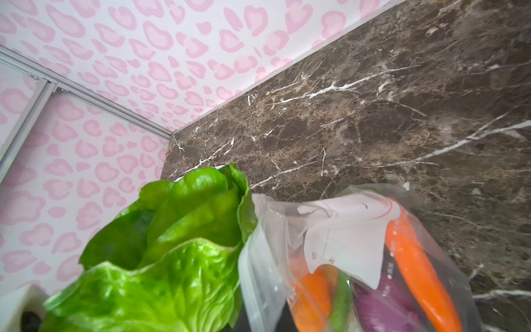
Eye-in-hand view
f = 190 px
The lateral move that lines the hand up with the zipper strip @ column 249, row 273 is 0.2 inches left.
